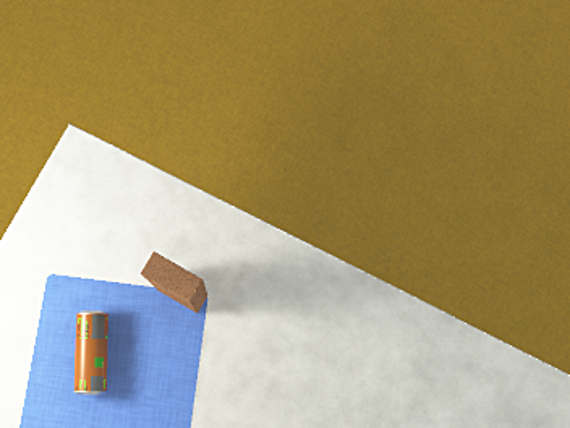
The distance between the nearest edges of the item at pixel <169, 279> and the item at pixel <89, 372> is 3.5 inches.
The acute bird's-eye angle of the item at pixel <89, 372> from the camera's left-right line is 88 degrees.
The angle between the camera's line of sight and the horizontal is 78 degrees.
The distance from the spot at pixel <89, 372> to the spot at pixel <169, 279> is 10.6 inches.
